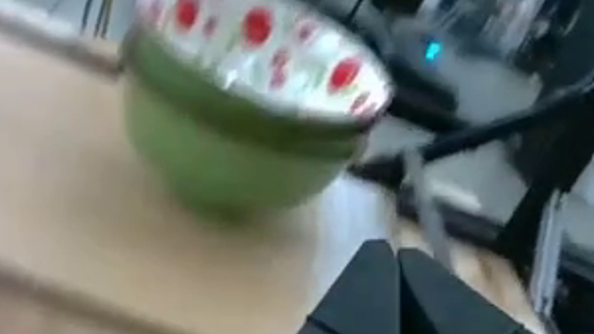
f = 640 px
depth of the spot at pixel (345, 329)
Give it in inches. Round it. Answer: 3 in.
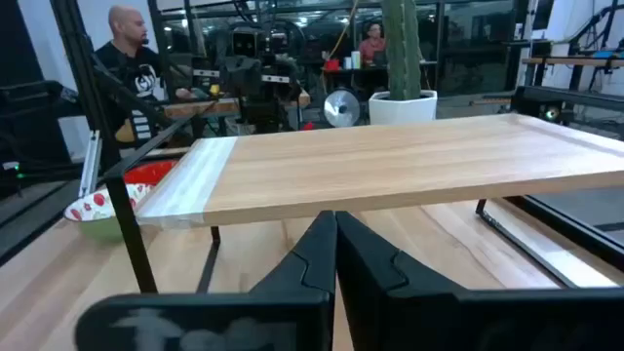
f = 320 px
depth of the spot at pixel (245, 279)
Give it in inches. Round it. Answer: 15 in.
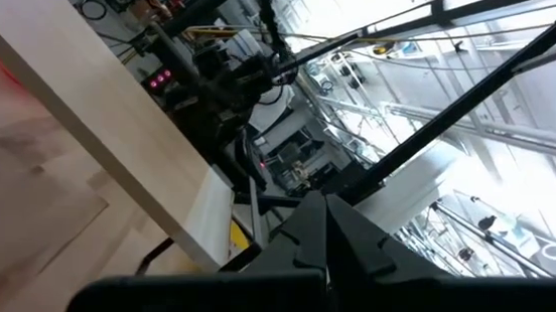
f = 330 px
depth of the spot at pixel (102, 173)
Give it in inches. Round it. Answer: 21 in.
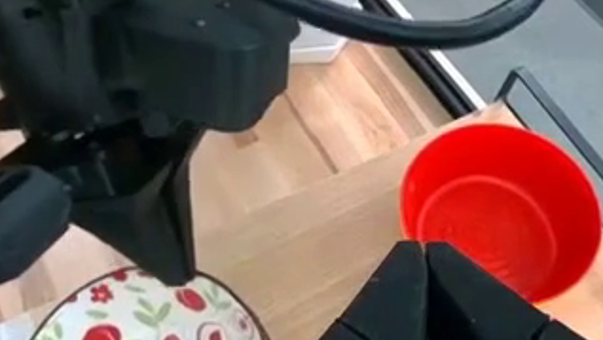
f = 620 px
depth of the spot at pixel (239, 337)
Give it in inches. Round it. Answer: 13 in.
